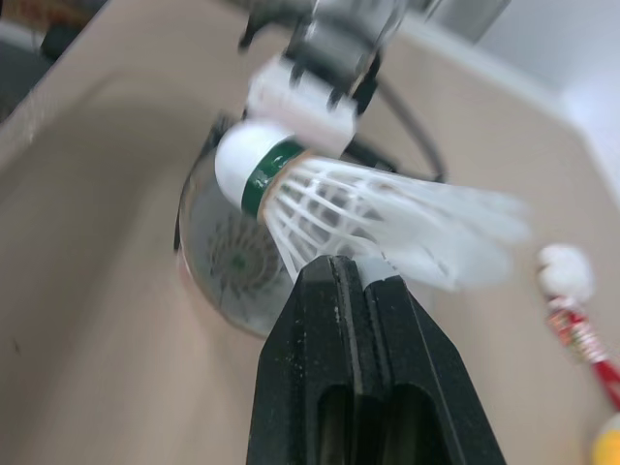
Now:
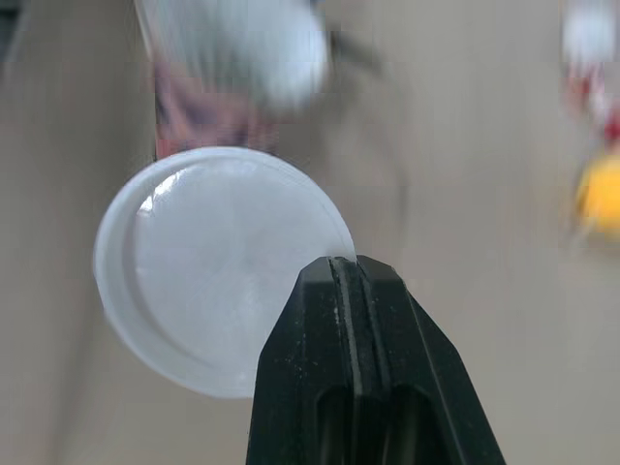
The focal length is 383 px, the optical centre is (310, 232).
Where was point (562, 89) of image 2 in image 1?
[541, 325]
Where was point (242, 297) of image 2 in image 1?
out of view
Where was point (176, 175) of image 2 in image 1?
moved
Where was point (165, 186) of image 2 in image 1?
moved
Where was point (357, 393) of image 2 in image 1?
on the gripper
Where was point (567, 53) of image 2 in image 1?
[539, 284]
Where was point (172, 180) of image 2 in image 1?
moved
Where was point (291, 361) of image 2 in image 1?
on the gripper
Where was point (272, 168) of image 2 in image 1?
moved
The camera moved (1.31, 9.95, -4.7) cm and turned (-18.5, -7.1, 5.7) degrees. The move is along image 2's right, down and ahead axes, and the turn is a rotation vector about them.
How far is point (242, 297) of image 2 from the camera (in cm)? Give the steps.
In image 1: out of view, so can't triangulate
Depth by eye ≈ 11.3 cm
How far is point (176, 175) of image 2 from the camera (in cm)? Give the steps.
In image 1: it moved, so can't triangulate
Depth by eye ≈ 10.5 cm
